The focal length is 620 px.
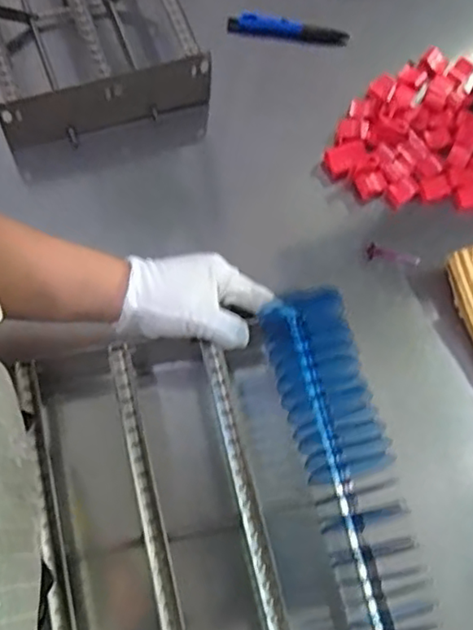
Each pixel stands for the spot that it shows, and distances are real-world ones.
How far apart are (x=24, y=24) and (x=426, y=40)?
42.6cm

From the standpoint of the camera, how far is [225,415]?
48.4 centimetres

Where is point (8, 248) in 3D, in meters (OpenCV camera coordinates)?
(-0.166, -0.044, 0.455)

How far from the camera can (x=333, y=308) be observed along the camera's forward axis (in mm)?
471

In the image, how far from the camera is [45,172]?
0.680m

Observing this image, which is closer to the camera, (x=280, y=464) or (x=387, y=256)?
(x=280, y=464)

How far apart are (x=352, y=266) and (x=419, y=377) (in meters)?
0.130

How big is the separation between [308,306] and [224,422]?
0.110 meters

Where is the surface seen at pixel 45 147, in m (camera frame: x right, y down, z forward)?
(-0.195, -0.162, 0.659)

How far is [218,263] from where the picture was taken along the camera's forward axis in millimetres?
509

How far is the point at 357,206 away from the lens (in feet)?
2.157

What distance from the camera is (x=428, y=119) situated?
2.270 feet

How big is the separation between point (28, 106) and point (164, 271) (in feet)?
0.762

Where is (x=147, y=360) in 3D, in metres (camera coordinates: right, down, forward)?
(-0.080, 0.044, 0.550)

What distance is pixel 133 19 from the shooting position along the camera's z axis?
78.5 centimetres

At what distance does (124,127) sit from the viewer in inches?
26.23

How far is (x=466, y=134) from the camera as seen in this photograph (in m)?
0.692

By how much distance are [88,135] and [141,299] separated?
255 millimetres

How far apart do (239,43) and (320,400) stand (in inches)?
17.69
